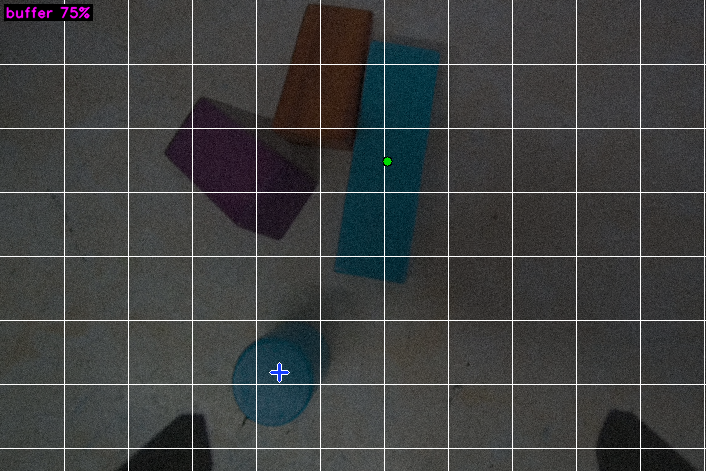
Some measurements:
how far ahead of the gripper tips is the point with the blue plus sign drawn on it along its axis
approx. 0.041 m

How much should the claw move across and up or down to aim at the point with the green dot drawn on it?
left: 0.010 m, up: 0.022 m

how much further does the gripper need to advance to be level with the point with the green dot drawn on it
approx. 0.091 m

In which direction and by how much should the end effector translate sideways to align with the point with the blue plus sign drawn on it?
left: 0.046 m

